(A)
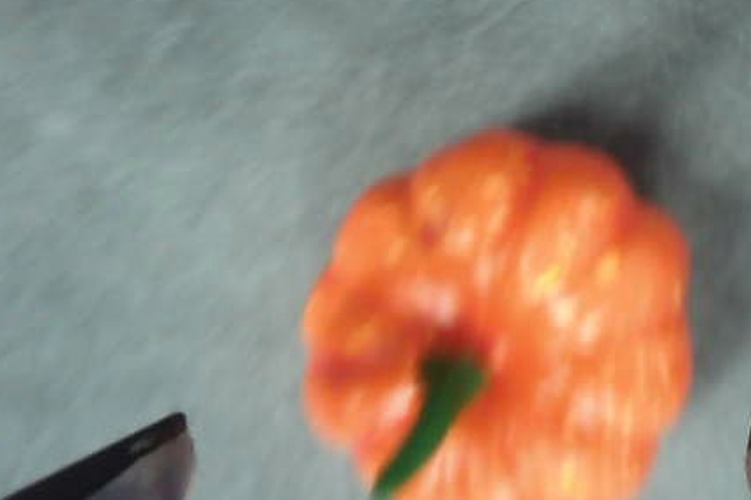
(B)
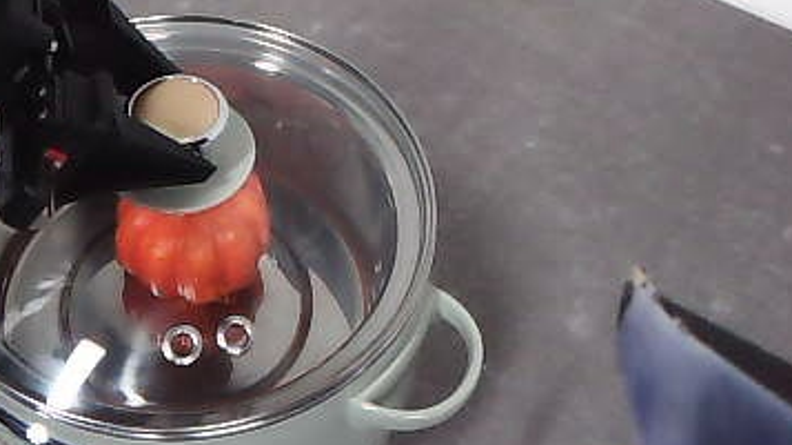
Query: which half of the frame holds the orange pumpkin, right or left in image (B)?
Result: left
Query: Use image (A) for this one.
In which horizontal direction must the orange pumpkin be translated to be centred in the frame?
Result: left
